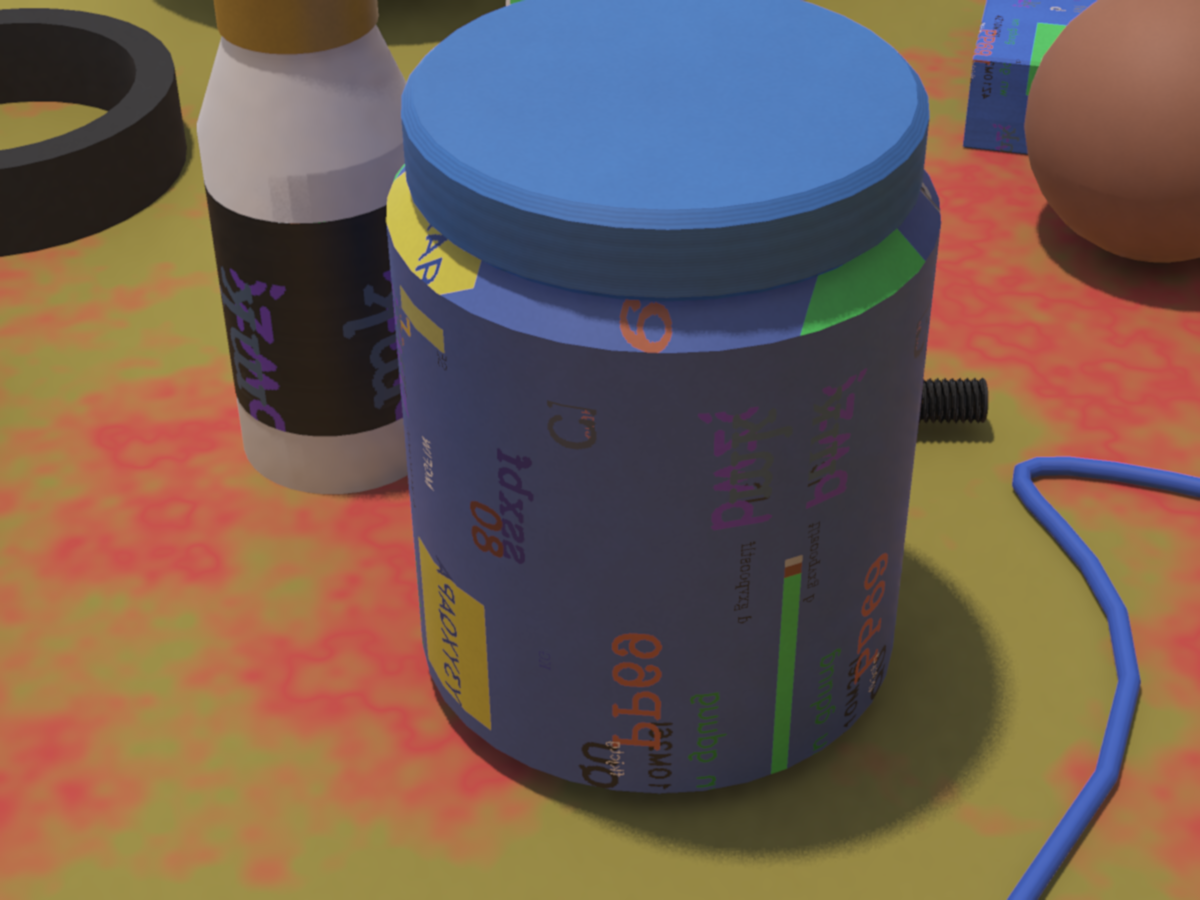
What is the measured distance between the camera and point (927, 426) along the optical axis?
419 millimetres

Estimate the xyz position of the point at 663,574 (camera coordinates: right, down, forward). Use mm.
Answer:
(10, 19, 296)

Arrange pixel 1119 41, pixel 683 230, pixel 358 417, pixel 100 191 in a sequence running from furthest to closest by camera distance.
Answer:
pixel 100 191, pixel 1119 41, pixel 358 417, pixel 683 230

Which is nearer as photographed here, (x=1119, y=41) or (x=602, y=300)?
(x=602, y=300)

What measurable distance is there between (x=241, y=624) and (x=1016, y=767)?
0.482 feet

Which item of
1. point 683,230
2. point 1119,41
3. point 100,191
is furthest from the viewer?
point 100,191

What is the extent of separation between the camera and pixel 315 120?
353 millimetres

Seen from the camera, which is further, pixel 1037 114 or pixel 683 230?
pixel 1037 114

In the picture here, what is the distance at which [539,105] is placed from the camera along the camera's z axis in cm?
28.9

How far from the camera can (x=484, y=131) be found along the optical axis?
282 millimetres

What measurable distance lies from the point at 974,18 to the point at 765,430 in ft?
1.12

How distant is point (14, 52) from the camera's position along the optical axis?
536 mm

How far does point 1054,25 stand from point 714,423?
11.17 inches

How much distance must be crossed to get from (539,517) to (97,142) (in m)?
0.23

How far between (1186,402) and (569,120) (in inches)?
7.79

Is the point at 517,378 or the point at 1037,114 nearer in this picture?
the point at 517,378

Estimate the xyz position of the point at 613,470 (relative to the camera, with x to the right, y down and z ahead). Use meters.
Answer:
(0.002, 0.003, 0.285)

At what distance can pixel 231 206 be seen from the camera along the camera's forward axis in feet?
1.20

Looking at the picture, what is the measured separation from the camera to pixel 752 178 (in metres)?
0.27

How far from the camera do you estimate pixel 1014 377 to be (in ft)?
1.42

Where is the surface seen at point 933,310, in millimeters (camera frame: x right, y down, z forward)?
(79, -33, 456)

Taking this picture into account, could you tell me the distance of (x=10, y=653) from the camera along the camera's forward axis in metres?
0.36

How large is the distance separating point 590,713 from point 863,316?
0.08 metres
